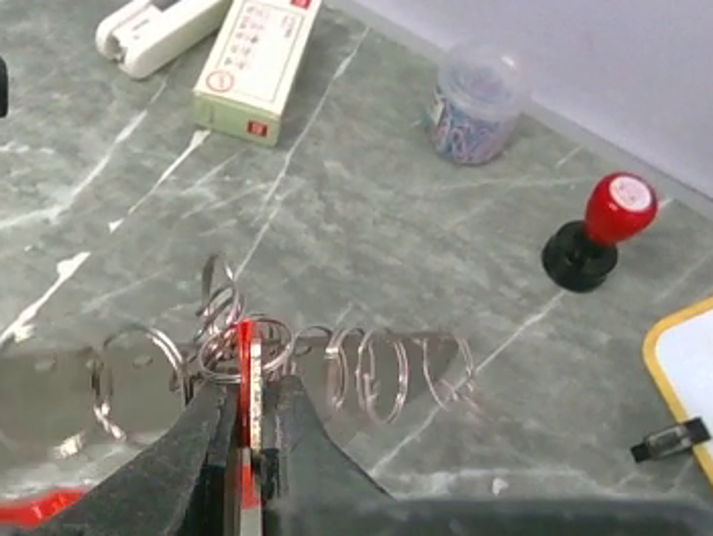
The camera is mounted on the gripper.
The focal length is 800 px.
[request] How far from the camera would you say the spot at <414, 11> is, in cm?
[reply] 60.6 cm
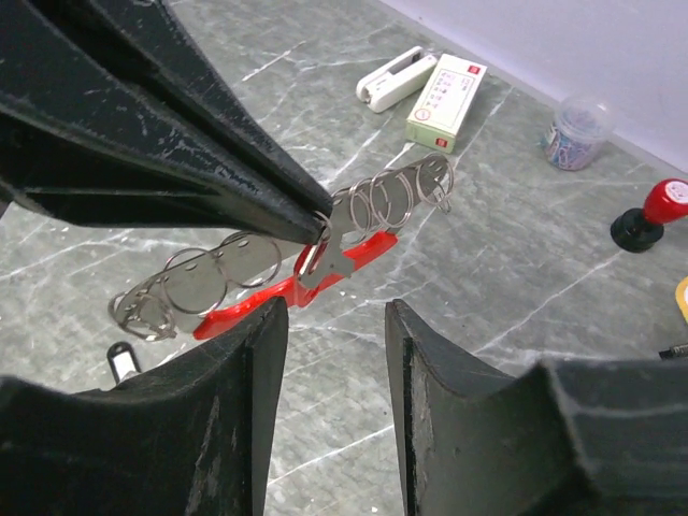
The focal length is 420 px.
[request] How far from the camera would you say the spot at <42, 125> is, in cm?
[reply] 7.6 cm
